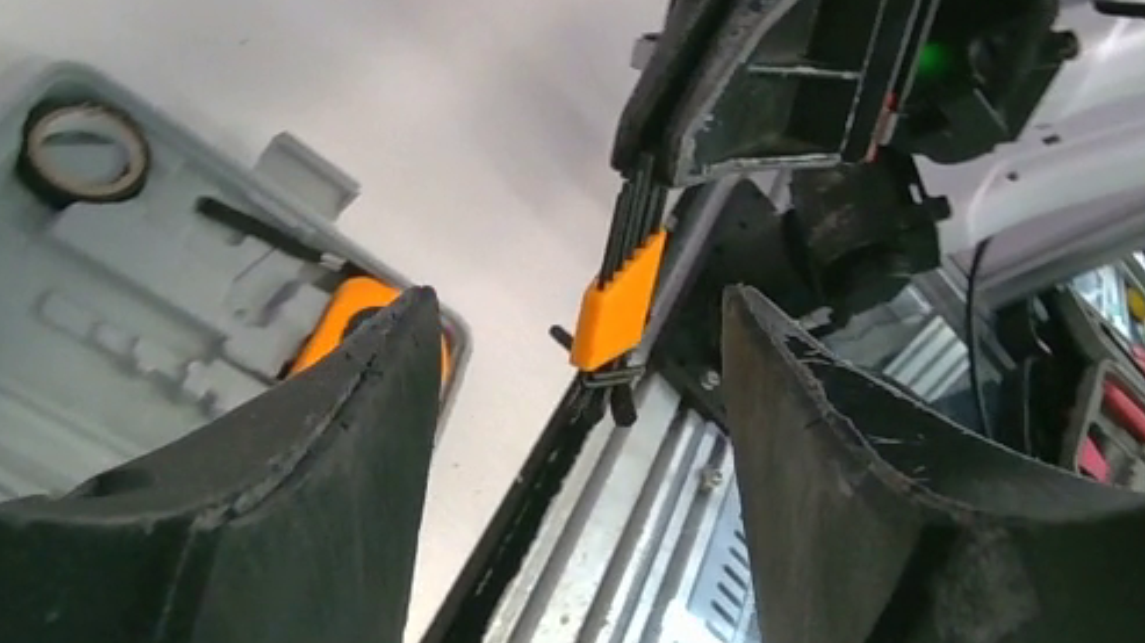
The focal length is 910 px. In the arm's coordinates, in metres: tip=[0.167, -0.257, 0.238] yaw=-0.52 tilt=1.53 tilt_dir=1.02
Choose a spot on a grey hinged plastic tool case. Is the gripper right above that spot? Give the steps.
Grey hinged plastic tool case: pixel (31, 344)
Going straight down, the gripper lands at: (133, 583)
Offset right in the image ~ -0.054 m
Offset up in the image ~ 0.066 m
Image right, in the arm's axes = (cos(yaw), sin(yaw)) = (cos(-0.52), sin(-0.52)) = (0.868, -0.497)
Image up, in the arm's axes = (-sin(yaw), cos(yaw)) = (0.497, 0.868)
Move = offset right * image right + offset up * image up = -0.054 * (0.868, -0.497) + 0.066 * (0.497, 0.868) = (-0.014, 0.084) m
New position = tip + move = (0.167, -0.257) + (-0.014, 0.084) = (0.153, -0.173) m
Length of the move = sqrt((-0.014)**2 + 0.084**2) = 0.085 m
Lined up (within 0.02 m)? 0.085 >= 0.02, so no
